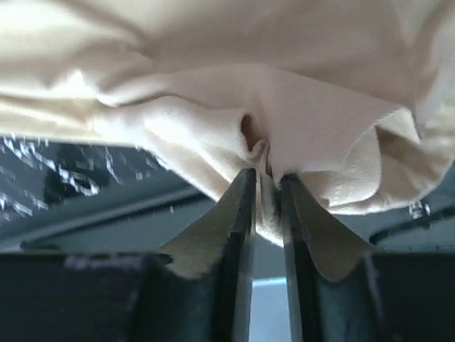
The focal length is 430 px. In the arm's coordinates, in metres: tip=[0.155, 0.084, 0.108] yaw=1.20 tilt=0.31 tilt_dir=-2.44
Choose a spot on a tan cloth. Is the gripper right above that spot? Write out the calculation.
Tan cloth: at (281, 16)
Going straight down, the gripper lands at: (292, 113)
Offset right in the image: about -0.020 m
Offset up in the image: about 0.012 m
Image right, in the arm's axes = (cos(yaw), sin(yaw)) = (cos(1.20), sin(1.20)) = (0.362, 0.932)
Image up, in the arm's axes = (-sin(yaw), cos(yaw)) = (-0.932, 0.362)
Move = offset right * image right + offset up * image up = -0.020 * (0.362, 0.932) + 0.012 * (-0.932, 0.362) = (-0.018, -0.014) m
Target = tip + move = (0.155, 0.084) + (-0.018, -0.014) = (0.137, 0.070) m
Distance to move = sqrt((-0.018)^2 + (-0.014)^2) = 0.023 m
Lined up (within 0.02 m)? 0.023 >= 0.02, so no
